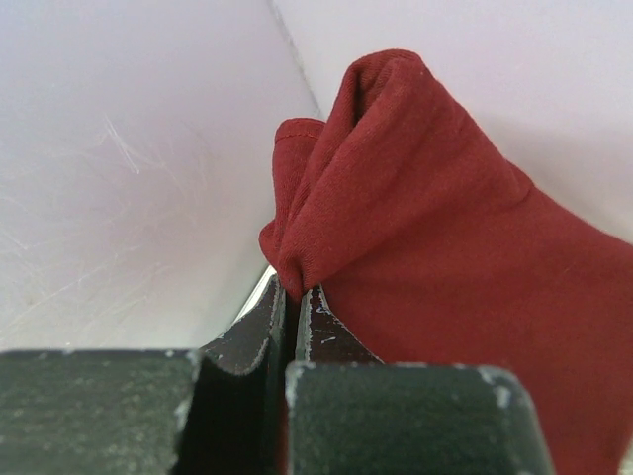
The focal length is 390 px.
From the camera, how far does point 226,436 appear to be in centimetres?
5.0

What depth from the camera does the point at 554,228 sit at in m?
0.17

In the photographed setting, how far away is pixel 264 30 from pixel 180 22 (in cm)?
8.1

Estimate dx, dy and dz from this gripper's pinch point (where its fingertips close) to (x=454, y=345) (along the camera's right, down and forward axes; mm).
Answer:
(69, 30, 26)

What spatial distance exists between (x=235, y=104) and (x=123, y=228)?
0.13 m

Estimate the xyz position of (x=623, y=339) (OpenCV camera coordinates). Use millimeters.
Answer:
(145, 47, 180)

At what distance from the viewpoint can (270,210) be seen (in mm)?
427

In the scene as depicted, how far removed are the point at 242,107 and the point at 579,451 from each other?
0.32 meters

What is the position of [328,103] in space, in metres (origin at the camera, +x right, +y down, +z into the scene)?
(0.014, -0.140, 0.397)

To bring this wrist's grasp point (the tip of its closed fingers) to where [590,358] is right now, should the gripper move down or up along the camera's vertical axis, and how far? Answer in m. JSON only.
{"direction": "down", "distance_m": 0.039}

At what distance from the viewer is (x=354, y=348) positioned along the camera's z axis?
0.08 metres

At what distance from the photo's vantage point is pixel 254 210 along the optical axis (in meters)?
0.40

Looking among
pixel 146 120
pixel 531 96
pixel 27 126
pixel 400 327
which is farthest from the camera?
pixel 146 120

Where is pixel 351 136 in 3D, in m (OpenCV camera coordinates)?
(0.012, -0.035, 0.131)

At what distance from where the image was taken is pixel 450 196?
0.15m

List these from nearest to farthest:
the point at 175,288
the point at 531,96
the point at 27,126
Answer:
the point at 27,126
the point at 531,96
the point at 175,288

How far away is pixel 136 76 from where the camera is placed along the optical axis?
0.793ft

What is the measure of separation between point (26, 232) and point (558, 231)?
0.28 metres

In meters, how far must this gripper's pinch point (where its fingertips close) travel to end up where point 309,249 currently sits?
0.03

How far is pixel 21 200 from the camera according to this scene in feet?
0.71

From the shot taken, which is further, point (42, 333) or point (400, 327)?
point (42, 333)

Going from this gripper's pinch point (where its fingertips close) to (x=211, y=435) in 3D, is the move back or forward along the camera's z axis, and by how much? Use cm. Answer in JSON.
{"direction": "back", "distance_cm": 10.6}

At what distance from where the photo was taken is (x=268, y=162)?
38.8 centimetres

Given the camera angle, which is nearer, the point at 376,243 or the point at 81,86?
the point at 376,243

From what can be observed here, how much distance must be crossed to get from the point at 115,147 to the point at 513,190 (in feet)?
0.77

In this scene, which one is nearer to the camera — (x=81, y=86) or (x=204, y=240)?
(x=81, y=86)

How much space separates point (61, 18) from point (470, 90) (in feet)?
0.80
